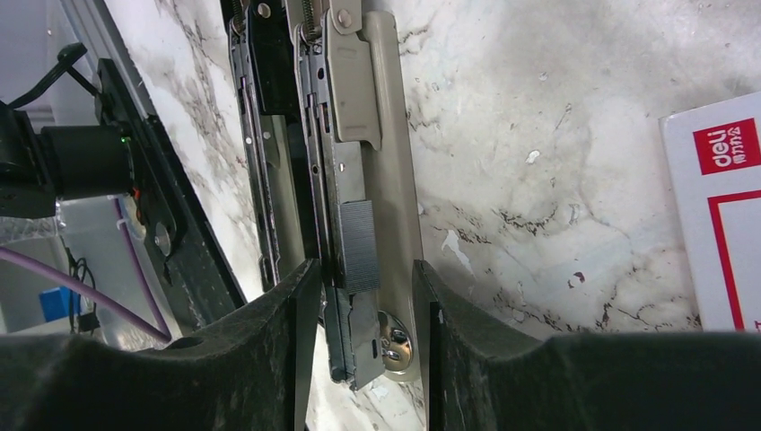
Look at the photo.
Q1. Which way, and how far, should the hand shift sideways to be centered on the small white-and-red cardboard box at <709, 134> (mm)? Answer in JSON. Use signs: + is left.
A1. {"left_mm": -77}

